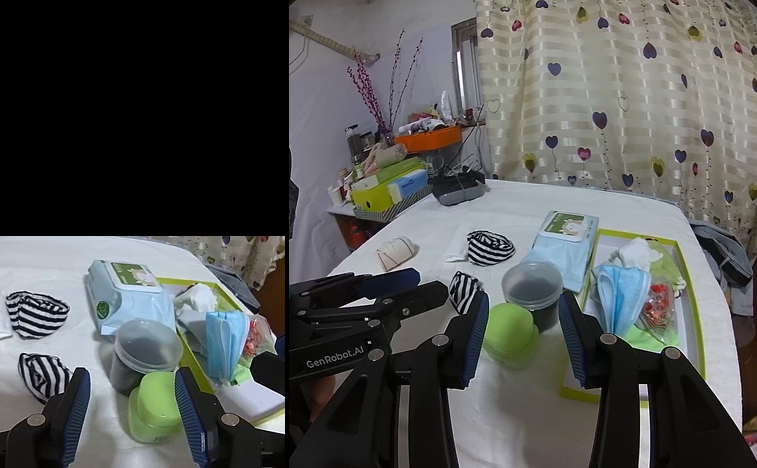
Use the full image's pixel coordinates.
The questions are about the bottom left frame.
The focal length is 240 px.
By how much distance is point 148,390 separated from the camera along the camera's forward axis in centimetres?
19.8

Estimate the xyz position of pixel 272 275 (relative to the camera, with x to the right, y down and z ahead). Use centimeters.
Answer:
(65.7, -35.4, 103.8)

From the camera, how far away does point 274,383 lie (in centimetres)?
11.8

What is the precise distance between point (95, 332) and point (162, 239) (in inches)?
25.77

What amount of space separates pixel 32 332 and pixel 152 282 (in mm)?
165

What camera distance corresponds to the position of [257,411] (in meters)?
0.281

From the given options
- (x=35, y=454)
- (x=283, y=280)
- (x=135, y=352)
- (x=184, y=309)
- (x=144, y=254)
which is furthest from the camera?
(x=283, y=280)

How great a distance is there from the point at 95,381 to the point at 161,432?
98 mm

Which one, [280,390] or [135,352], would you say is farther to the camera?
[135,352]

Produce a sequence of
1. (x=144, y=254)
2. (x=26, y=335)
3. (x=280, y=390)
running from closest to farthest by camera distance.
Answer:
(x=280, y=390) < (x=26, y=335) < (x=144, y=254)

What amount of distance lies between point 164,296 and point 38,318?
16.0 cm

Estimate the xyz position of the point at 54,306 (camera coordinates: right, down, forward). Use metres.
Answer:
(-0.115, -0.057, 0.294)

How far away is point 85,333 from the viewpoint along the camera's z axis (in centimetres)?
30.8

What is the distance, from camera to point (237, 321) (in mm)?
268

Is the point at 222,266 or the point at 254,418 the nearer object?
the point at 254,418

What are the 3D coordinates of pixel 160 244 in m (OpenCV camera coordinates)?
(0.053, -0.297, 0.622)

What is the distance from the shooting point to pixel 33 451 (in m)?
0.065

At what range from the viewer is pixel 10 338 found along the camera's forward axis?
26.5 centimetres

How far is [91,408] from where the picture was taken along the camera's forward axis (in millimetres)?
237

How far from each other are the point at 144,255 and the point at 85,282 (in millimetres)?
210

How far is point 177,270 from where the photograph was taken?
525 mm

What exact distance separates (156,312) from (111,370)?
3.55 inches

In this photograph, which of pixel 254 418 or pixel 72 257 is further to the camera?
pixel 72 257
